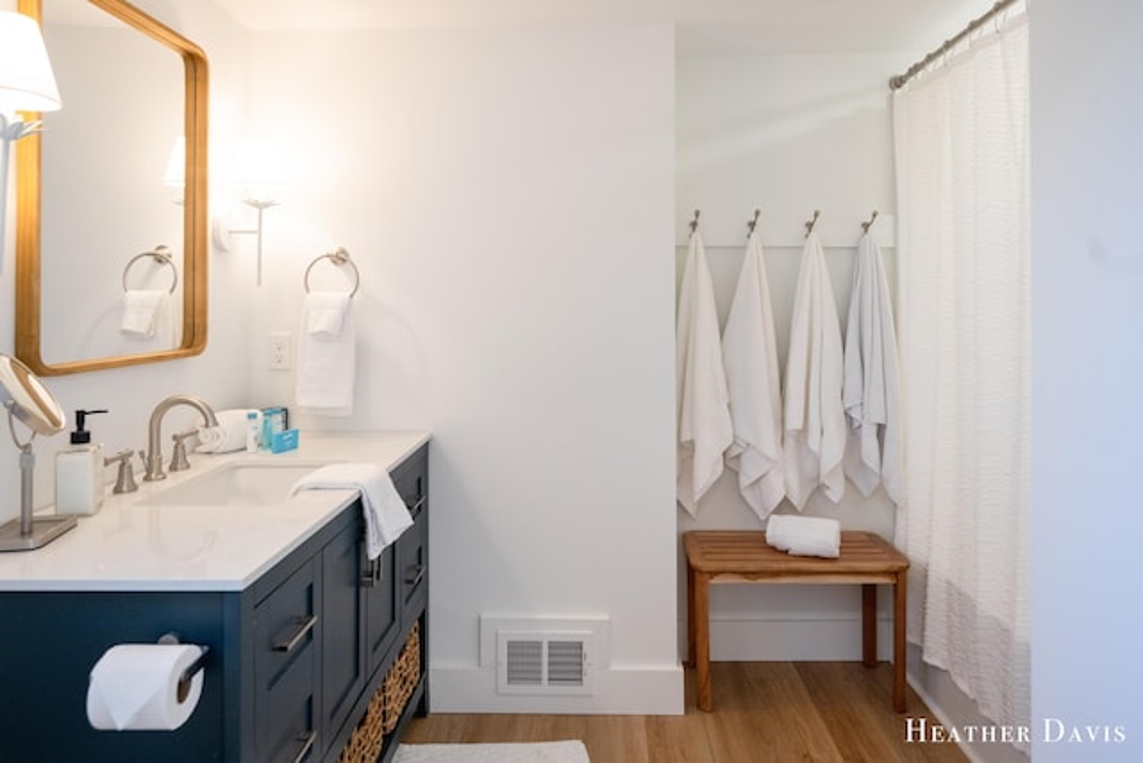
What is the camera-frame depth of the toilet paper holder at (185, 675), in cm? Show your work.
Edges: (176, 633), (177, 702)
Real size parallel to the image plane ≈ 9.7 cm
Size in the image = sqrt((177 - 176)^2 + (702 - 633)^2) = 69 px
Focal length ≈ 840 px
Depth = focal length * real size / size in the image = 840 * 9.7 / 69 = 118.1 cm
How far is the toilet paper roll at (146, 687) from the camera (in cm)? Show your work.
Edges: (87, 687), (203, 687)
Real size parallel to the image plane ≈ 15.3 cm
Size in the image = 203 - 87 = 116 px
Depth = focal length * real size / size in the image = 840 * 15.3 / 116 = 110.8 cm
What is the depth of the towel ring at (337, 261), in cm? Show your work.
Edges: (303, 275), (360, 275)
Real size parallel to the image plane ≈ 18.6 cm
Size in the image = 360 - 303 = 57 px
Depth = focal length * real size / size in the image = 840 * 18.6 / 57 = 274.1 cm
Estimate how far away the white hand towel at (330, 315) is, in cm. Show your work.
Edges: (305, 308), (348, 308)
Real size parallel to the image plane ≈ 13.7 cm
Size in the image = 348 - 305 = 43 px
Depth = focal length * real size / size in the image = 840 * 13.7 / 43 = 267.6 cm
